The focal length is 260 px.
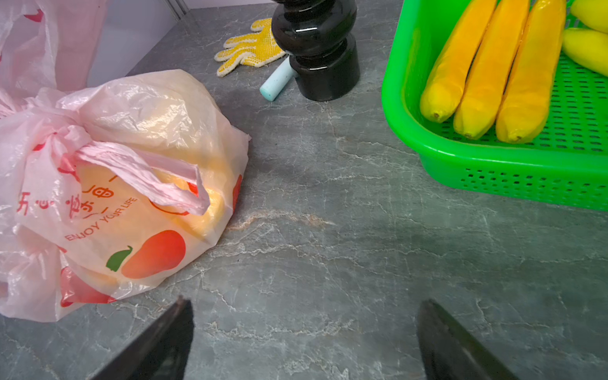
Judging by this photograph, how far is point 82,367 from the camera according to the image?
277 mm

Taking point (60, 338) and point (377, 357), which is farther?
point (60, 338)

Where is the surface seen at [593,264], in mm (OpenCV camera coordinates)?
(212, 50, 197)

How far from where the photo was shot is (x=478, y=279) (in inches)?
8.41

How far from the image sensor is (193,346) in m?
0.253

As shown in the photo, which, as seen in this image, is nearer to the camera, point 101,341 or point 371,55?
point 101,341

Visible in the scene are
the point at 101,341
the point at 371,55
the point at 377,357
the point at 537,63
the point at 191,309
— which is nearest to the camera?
the point at 191,309

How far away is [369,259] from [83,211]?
241 millimetres

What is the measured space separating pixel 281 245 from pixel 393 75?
183 millimetres

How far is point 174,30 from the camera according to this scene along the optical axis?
0.629 metres

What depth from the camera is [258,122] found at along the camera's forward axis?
37.3cm

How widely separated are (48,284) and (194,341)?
13.1 cm

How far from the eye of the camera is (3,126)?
0.626ft

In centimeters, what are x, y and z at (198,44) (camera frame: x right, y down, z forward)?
(-23.2, -29.8, 55.0)

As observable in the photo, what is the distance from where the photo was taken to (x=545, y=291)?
0.653 feet

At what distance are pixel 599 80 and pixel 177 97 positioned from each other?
0.416 metres

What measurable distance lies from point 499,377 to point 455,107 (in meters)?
0.208

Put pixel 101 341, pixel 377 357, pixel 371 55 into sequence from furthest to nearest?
pixel 371 55, pixel 101 341, pixel 377 357

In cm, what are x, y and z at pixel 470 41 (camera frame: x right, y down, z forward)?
(17.9, -15.0, 27.1)

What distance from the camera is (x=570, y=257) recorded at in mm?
203

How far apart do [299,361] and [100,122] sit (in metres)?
0.254

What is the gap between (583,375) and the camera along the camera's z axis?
175 mm
